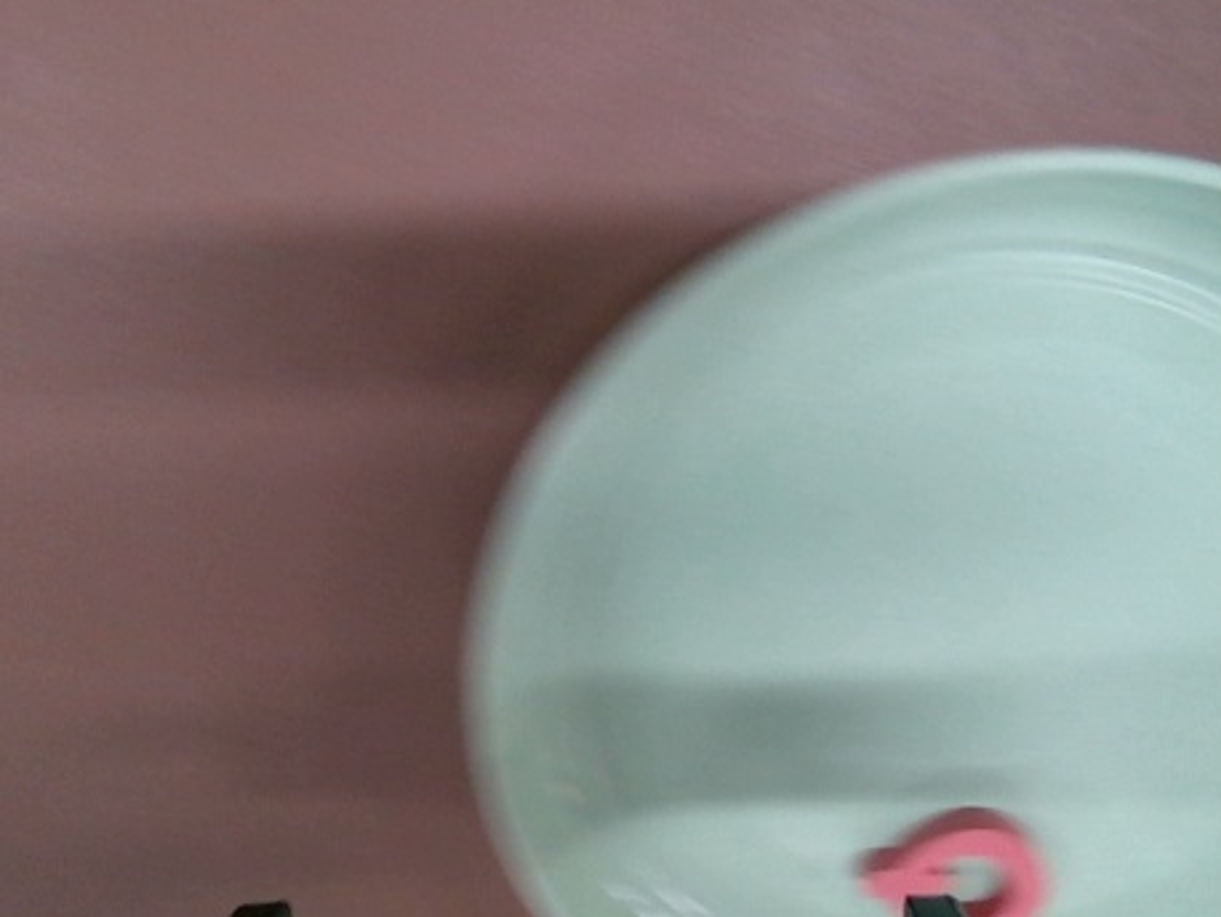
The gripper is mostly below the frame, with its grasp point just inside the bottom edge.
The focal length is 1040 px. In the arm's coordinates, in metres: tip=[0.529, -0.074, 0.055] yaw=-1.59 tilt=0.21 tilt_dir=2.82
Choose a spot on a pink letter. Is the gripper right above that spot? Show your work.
Pink letter: pixel (961, 870)
Where the gripper would land: (626, 756)
Error right in the image ≈ 0.072 m
Error up in the image ≈ -0.028 m
Image right, in the arm's axes = (cos(yaw), sin(yaw)) = (cos(-1.59), sin(-1.59)) = (-0.019, -1.000)
Image up, in the arm's axes = (-sin(yaw), cos(yaw)) = (1.000, -0.019)
Move = error right · image right + error up · image up = 0.072 · (-0.019, -1.000) + (-0.028) · (1.000, -0.019) = (-0.029, -0.071) m
New position = tip + move = (0.529, -0.074) + (-0.029, -0.071) = (0.500, -0.145) m
Length of the move = √((-0.029)² + (-0.071)²) = 0.077 m
Lined up (within 0.02 m)? 0.077 ≥ 0.02, so no
